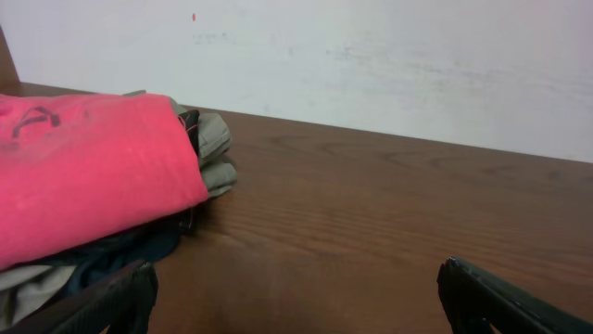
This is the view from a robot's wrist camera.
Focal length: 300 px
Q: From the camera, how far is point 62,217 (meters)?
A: 0.197 meters.
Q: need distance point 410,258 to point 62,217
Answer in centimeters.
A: 32.0 centimeters.
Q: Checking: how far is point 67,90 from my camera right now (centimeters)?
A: 58.5 centimeters.
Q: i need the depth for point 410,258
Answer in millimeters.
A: 334 millimeters.
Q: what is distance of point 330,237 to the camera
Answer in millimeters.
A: 346 millimeters.
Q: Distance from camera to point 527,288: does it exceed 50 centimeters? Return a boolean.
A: False
